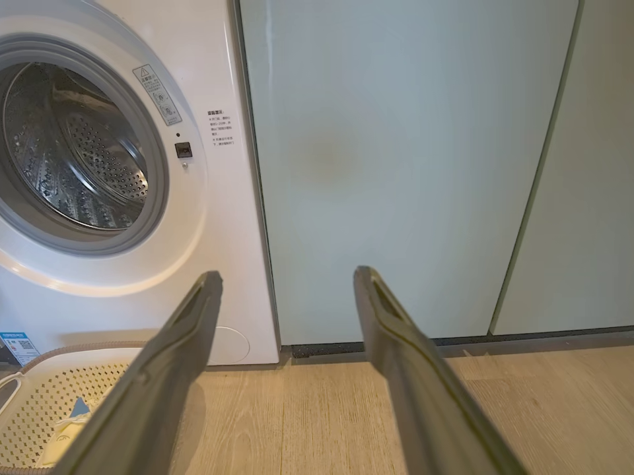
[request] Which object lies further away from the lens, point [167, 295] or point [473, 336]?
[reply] point [473, 336]
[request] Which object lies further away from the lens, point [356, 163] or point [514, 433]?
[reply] point [514, 433]
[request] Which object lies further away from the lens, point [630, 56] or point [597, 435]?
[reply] point [597, 435]
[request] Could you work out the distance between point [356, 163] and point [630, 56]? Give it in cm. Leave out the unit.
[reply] 37.9
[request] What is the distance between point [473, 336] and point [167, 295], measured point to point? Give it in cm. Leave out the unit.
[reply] 59.4
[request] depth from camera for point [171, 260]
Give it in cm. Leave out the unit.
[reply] 55.5
